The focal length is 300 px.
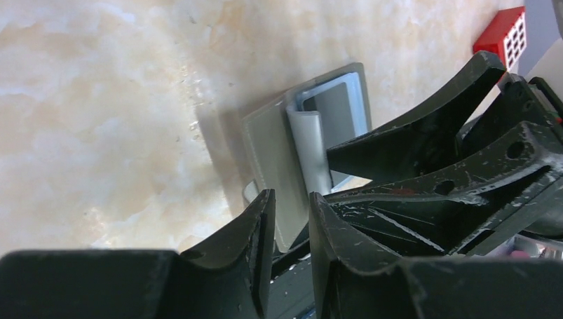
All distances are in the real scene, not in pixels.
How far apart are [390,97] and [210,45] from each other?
205 millimetres

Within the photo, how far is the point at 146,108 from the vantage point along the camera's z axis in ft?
0.600

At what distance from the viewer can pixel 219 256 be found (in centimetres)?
7.1

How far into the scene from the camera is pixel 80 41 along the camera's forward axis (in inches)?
6.25

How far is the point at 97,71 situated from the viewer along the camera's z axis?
165 millimetres

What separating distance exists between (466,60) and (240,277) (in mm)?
462

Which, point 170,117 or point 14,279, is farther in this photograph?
point 170,117

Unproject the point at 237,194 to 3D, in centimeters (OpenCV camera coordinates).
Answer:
(-3.4, 2.7, 23.2)

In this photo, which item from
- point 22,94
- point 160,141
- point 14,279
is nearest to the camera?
point 14,279

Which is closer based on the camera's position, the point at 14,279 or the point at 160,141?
the point at 14,279

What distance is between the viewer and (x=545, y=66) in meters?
0.149

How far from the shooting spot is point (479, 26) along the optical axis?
16.30 inches

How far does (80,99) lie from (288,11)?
0.502ft

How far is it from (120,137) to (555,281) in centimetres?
19.3

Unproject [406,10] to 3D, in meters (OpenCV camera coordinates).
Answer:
(0.131, -0.156, 0.312)

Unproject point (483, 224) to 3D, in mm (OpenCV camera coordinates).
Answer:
(98, 32, 143)

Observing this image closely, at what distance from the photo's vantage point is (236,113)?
0.719 ft

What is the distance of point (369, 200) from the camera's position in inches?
6.60

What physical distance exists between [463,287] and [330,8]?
0.865 ft

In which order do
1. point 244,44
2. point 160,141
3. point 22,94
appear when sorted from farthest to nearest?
point 244,44 > point 160,141 > point 22,94

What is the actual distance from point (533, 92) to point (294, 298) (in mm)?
245

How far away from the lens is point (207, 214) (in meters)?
0.220

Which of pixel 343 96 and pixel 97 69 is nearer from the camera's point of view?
pixel 97 69
